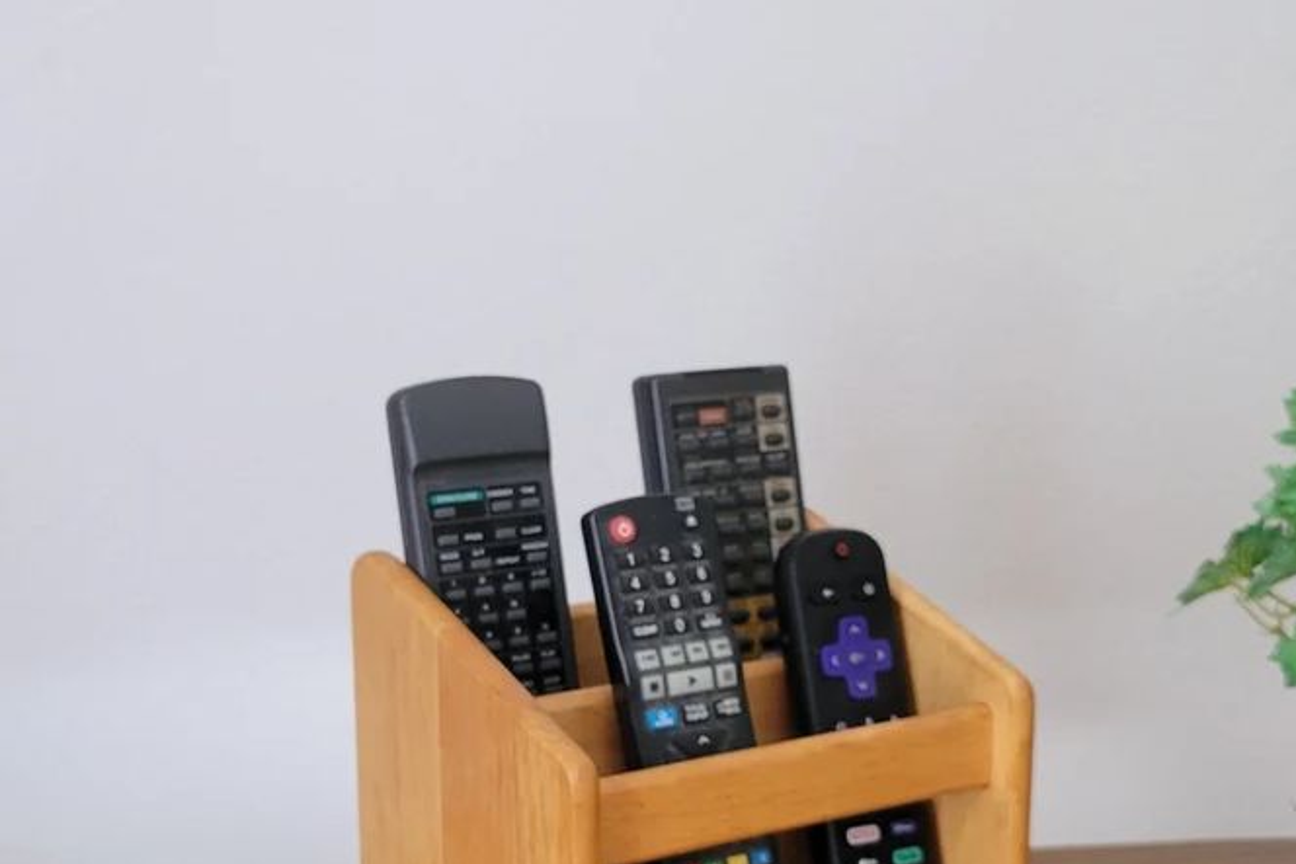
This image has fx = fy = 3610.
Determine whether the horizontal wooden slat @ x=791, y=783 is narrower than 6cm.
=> yes
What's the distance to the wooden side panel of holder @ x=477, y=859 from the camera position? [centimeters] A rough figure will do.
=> The depth is 118cm.
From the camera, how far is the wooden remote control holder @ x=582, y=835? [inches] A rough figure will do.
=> Around 45in.
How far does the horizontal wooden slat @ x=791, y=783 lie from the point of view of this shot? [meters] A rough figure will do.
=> It's about 1.20m away.
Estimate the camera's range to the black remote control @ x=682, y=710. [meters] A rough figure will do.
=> I'd say 1.21m.
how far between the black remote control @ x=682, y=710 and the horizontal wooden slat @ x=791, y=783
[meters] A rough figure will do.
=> Somewhere around 0.04m.
